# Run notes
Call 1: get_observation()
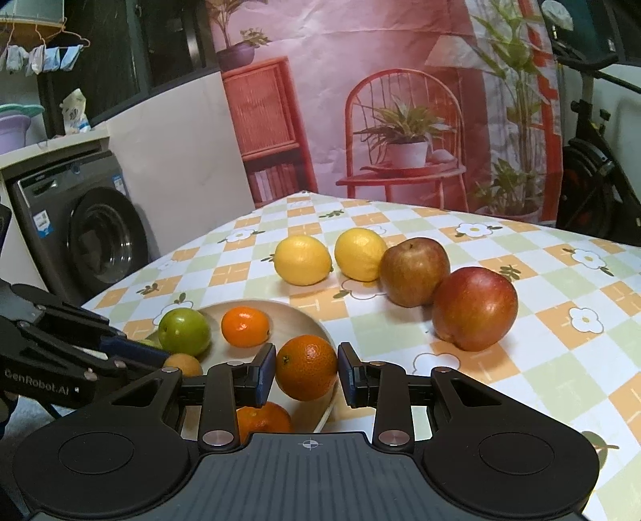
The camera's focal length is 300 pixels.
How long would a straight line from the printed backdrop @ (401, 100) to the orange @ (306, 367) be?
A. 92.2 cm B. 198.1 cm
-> A.
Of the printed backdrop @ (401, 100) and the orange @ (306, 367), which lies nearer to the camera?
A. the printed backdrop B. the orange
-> B.
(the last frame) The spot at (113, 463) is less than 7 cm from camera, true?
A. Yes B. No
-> A.
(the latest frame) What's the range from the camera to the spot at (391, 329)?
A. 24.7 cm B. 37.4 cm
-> A.
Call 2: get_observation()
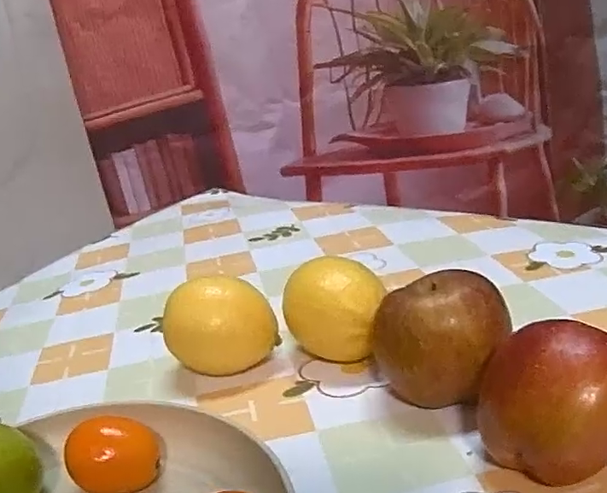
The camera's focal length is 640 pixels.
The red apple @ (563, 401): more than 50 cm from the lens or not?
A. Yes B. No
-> B.
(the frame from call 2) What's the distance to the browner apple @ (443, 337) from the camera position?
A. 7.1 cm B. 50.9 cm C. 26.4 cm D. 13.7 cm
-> C.
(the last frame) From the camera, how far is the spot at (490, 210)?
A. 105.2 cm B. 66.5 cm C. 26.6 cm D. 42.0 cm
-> A.
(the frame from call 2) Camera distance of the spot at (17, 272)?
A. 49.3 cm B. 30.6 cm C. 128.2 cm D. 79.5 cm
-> C.
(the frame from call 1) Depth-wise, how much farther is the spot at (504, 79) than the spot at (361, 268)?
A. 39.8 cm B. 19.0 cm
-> A.
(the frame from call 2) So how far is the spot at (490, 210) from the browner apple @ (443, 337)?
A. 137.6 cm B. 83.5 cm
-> B.
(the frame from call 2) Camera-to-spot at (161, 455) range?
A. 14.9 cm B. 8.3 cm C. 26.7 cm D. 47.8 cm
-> C.
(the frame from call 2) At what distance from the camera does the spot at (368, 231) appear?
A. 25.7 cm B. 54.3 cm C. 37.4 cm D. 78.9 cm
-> B.
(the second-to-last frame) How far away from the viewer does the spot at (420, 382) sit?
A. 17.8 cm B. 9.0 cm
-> B.
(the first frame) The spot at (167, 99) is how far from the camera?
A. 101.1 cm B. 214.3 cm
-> A.
